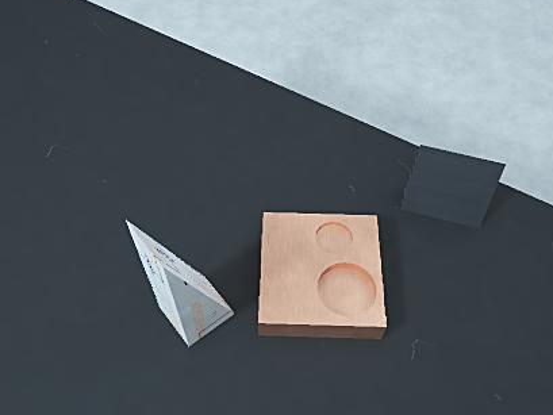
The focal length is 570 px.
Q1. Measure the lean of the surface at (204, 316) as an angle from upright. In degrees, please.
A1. 0

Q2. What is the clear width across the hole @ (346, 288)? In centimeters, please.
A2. 4.7

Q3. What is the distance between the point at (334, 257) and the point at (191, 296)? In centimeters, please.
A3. 13.3

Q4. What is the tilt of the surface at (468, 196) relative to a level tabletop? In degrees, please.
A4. 69

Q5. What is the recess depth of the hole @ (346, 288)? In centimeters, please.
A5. 0.9

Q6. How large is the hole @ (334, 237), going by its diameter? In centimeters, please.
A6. 3.1

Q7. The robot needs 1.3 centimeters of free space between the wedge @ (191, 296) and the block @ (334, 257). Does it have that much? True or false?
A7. True.

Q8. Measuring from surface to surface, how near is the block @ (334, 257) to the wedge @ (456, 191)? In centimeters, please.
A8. 3.6

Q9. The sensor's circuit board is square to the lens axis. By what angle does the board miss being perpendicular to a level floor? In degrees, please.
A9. 56

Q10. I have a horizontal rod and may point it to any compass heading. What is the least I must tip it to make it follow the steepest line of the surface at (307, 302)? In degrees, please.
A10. 0

